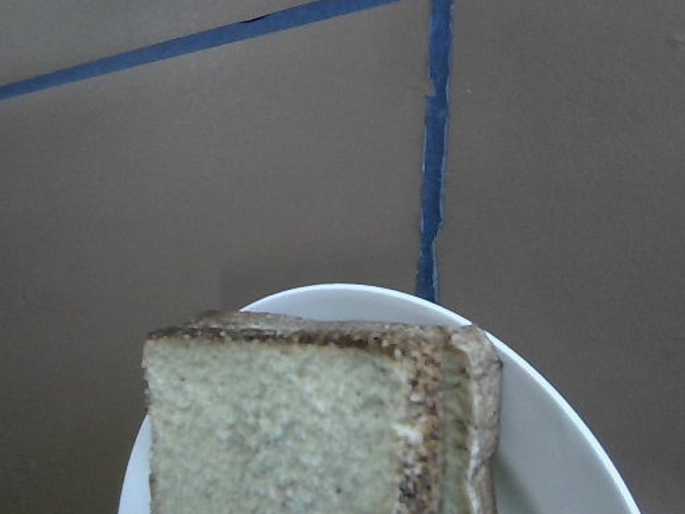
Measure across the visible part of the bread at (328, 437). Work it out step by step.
Physical size ~ 9.5 cm
Opposite edges: (153, 437), (496, 437)
Apparent size = 496 - 153 = 343 px
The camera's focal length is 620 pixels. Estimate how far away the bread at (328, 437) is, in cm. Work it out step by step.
Depth = focal length * physical size / apparent size = 620 * 9.5 / 343 = 17.2 cm
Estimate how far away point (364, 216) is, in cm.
24.6
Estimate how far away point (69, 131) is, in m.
0.37
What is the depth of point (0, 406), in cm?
35.8
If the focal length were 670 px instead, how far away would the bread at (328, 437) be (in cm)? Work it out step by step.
Depth = focal length * physical size / apparent size = 670 * 9.5 / 343 = 18.6 cm
